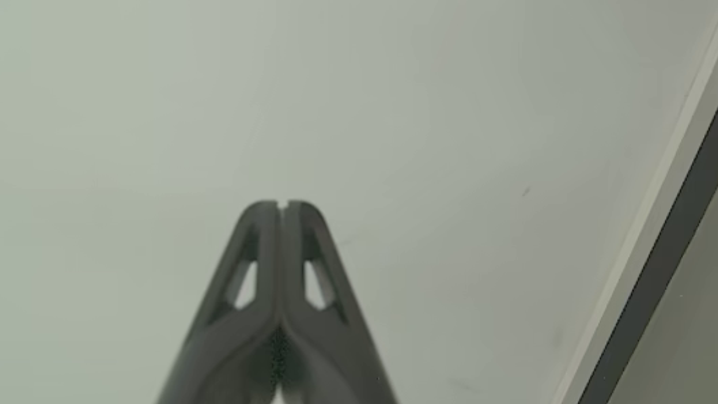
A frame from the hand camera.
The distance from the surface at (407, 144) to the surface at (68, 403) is 49.8 cm.
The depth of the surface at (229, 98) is 58.1 cm.
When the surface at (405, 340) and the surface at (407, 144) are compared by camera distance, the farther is the surface at (405, 340).
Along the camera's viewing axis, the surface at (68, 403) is 76.0 cm out.
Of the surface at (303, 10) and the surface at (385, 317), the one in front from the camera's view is the surface at (303, 10).
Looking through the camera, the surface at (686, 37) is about 62.8 cm away.
